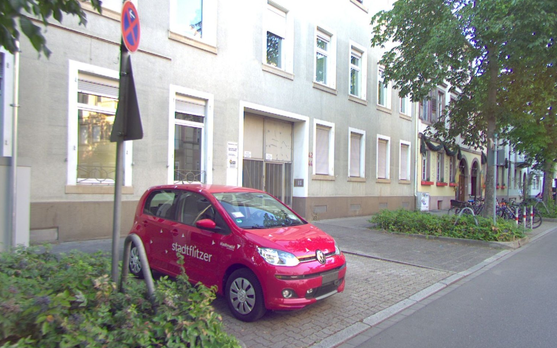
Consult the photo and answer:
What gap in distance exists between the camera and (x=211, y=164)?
10.7 meters

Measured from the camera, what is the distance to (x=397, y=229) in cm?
1168

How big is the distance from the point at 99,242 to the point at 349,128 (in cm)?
1116

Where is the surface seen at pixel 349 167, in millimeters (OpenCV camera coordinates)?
(3045, -275, 15926)

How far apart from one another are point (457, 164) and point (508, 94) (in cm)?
1426

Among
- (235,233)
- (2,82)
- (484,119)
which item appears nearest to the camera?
(235,233)

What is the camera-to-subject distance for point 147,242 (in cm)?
545

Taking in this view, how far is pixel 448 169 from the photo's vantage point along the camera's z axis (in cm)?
2484

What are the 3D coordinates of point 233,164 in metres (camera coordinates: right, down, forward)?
(-1.40, -0.29, 11.27)

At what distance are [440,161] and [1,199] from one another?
24.2 meters

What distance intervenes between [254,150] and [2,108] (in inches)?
285

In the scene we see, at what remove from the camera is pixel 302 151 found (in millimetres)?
13985

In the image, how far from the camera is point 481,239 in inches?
390

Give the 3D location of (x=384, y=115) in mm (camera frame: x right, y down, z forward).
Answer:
(5227, -2772, 18299)

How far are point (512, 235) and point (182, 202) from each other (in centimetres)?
920

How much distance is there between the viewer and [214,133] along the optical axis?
1075 centimetres

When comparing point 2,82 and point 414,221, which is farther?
point 414,221

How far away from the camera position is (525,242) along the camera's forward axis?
34.0 feet

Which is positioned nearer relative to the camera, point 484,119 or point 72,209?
point 72,209

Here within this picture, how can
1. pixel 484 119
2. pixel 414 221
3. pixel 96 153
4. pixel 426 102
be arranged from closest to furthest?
pixel 96 153 → pixel 414 221 → pixel 484 119 → pixel 426 102

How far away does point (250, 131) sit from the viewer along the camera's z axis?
12.7 m

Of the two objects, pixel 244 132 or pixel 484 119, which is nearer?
pixel 244 132

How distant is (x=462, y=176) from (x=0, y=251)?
28918 millimetres
